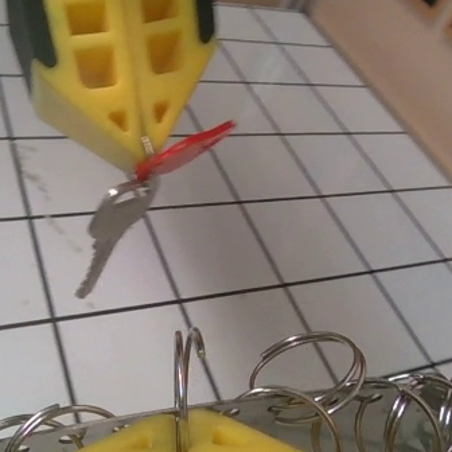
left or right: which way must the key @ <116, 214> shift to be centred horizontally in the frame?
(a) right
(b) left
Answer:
(a)
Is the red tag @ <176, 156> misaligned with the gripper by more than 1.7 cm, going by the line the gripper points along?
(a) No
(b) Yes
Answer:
(b)
